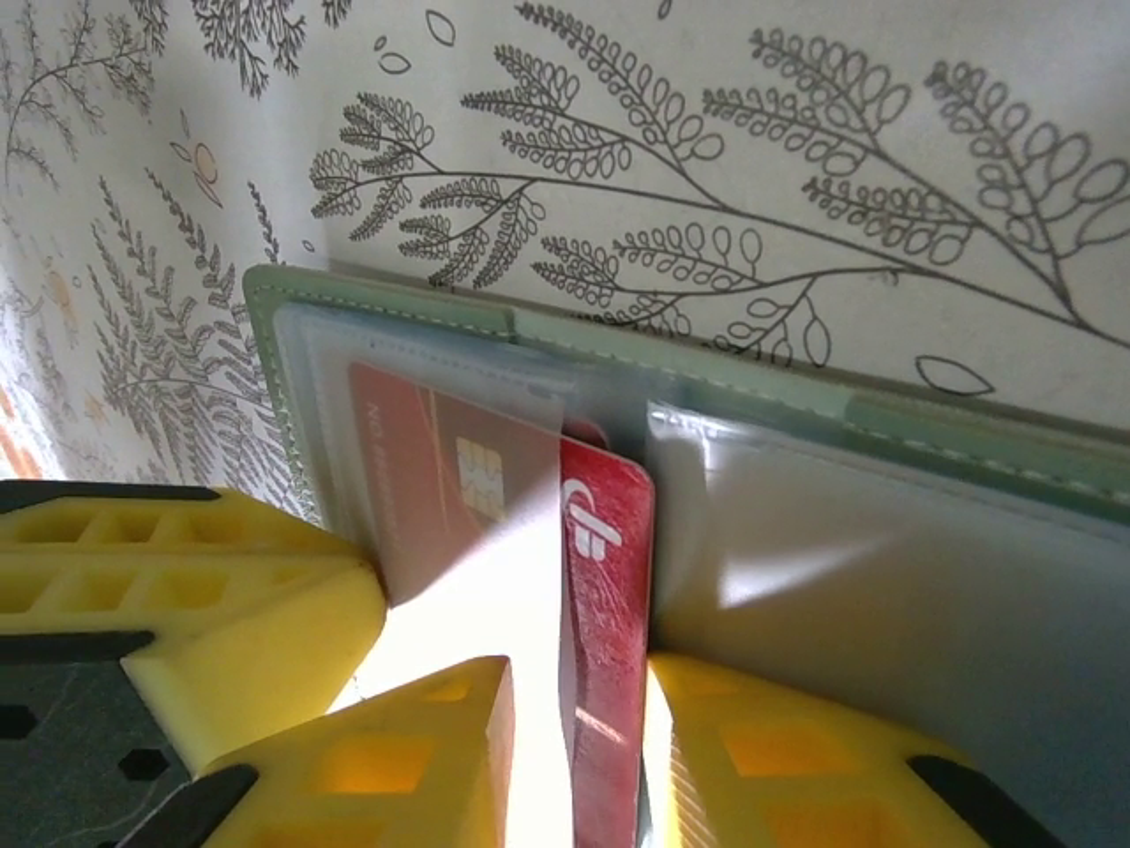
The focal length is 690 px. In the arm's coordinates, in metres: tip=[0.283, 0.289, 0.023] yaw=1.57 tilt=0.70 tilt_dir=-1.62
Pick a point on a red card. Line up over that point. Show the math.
Red card: at (604, 548)
Where the gripper would land: (593, 673)
Offset right in the image ≈ 0.002 m
Offset up in the image ≈ 0.022 m
Image right, in the arm's axes = (cos(yaw), sin(yaw)) = (cos(1.57), sin(1.57)) = (0.001, 1.000)
Image up, in the arm's axes = (-sin(yaw), cos(yaw)) = (-1.000, 0.001)
Move = offset right · image right + offset up · image up = 0.002 · (0.001, 1.000) + 0.022 · (-1.000, 0.001) = (-0.022, 0.002) m
Goal = tip + move = (0.283, 0.289) + (-0.022, 0.002) = (0.261, 0.291) m
Distance to move = √((-0.022)² + 0.002²) = 0.022 m
Lined up before moving (within 0.02 m)? 0.022 ≥ 0.02, so no
